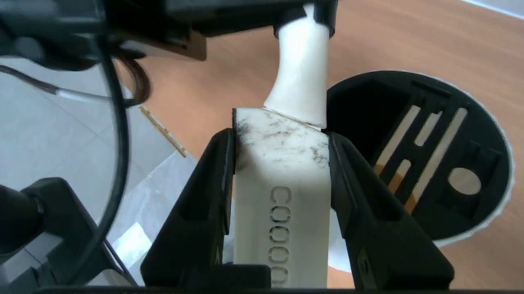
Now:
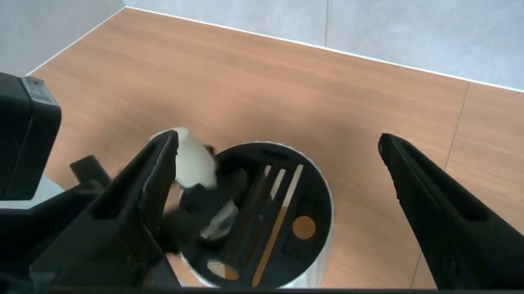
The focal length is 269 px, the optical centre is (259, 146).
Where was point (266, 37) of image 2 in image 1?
out of view
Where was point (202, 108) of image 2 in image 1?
hidden
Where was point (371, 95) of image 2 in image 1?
[504, 59]
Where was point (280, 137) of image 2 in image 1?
hidden
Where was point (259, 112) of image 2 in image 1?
[358, 58]
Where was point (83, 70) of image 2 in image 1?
out of view
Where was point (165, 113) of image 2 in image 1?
[251, 43]
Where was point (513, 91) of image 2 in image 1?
out of view
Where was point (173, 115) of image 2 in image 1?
[260, 46]
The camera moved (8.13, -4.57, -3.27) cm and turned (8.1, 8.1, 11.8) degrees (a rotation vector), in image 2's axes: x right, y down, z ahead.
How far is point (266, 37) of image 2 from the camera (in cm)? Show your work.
Same point in image 1: out of view, so can't triangulate
Estimated depth ≈ 72.3 cm
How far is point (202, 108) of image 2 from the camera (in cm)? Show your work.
Same point in image 1: hidden, so can't triangulate
Estimated depth ≈ 60.0 cm
